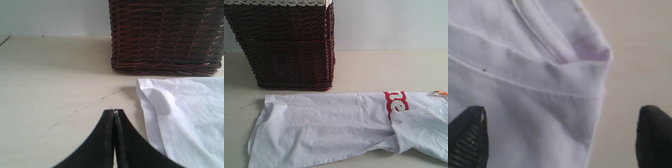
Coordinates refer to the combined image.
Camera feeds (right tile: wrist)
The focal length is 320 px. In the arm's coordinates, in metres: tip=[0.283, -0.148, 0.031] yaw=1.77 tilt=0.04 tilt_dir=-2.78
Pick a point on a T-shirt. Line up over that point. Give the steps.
T-shirt: pixel (483, 25)
Spot straight below the gripper: (563, 82)
Error right in the image ~ -0.038 m
Error up in the image ~ 0.027 m
Image right, in the arm's axes = (cos(yaw), sin(yaw)) = (cos(1.77), sin(1.77)) = (-0.198, 0.980)
Image up, in the arm's axes = (-sin(yaw), cos(yaw)) = (-0.980, -0.198)
Move = error right * image right + error up * image up = -0.038 * (-0.198, 0.980) + 0.027 * (-0.980, -0.198) = (-0.019, -0.043) m
New position = tip + move = (0.283, -0.148) + (-0.019, -0.043) = (0.264, -0.191) m
Length of the move = sqrt((-0.019)**2 + (-0.043)**2) = 0.047 m
Already lined up (within 0.02 m)? 0.047 >= 0.02, so no
